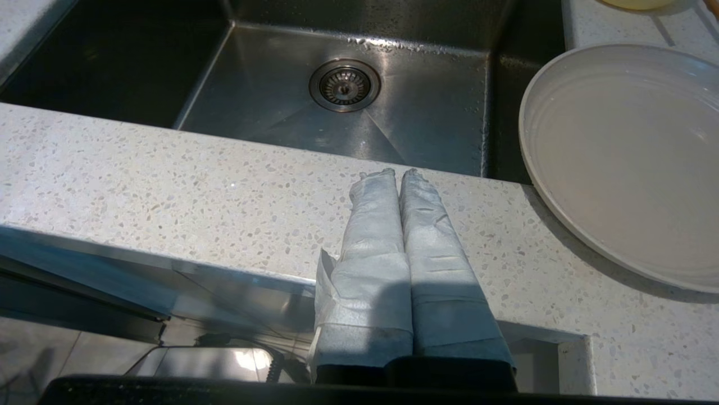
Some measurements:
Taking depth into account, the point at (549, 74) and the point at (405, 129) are 0.29 metres apart.
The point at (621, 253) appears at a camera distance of 0.22 metres.
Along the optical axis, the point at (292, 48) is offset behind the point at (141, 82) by 0.14 metres.
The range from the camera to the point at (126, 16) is 0.45 metres.
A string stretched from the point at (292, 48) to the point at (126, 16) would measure 0.25 metres.
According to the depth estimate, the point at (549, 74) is 0.26 metres from the camera.
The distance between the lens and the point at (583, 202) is 0.24 metres.
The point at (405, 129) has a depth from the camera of 0.54 metres.
